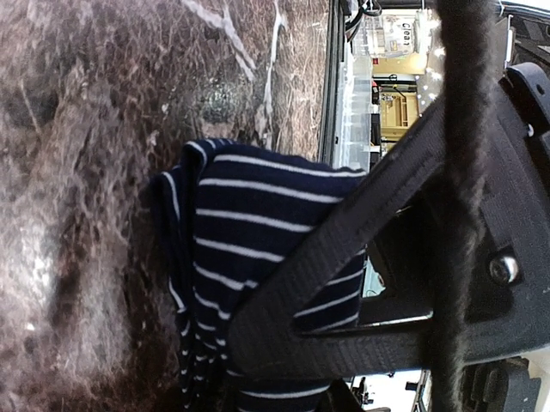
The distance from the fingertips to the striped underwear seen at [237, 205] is 6 cm.
